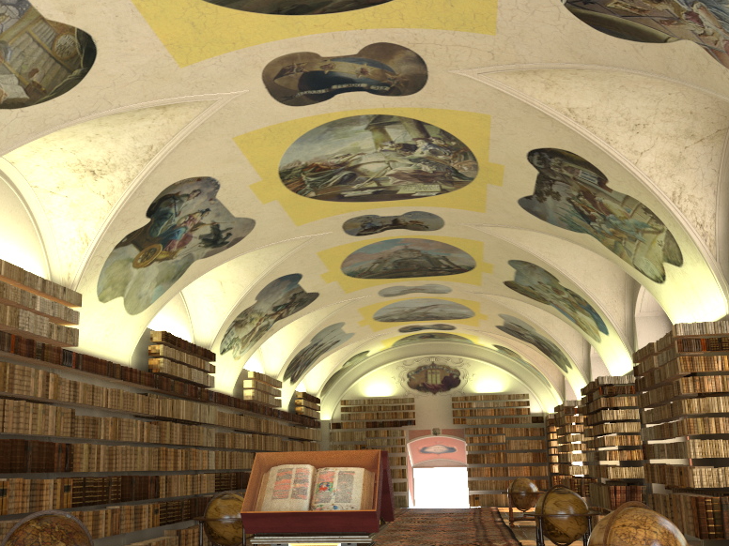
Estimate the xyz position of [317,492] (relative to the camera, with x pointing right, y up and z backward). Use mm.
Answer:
(-440, -2037, -7667)

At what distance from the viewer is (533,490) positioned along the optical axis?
24.5 m

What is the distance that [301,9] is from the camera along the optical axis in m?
10.6

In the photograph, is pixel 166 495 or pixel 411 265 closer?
pixel 166 495

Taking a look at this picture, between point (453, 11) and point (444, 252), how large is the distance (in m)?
12.5

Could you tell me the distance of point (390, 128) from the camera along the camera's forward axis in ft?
47.1

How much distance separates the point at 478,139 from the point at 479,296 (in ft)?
45.1

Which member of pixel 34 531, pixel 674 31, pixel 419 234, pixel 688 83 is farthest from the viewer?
pixel 419 234

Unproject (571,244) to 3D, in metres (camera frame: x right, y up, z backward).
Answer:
(4.83, 0.67, -19.72)

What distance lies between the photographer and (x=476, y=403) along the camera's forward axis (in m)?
37.3

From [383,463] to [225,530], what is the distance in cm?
690

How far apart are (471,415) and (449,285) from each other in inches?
480

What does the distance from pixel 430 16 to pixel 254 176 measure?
231 inches

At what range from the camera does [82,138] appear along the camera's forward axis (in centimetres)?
1264

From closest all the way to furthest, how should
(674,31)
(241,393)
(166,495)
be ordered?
(674,31), (166,495), (241,393)

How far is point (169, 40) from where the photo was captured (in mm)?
10635

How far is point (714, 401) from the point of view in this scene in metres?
12.5

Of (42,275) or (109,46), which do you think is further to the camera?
(42,275)

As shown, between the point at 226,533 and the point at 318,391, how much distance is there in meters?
22.9

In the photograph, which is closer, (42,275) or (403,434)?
(42,275)

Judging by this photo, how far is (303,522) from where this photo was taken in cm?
753

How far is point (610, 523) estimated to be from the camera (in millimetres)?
7623

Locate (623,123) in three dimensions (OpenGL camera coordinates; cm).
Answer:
(380, 220, -1247)
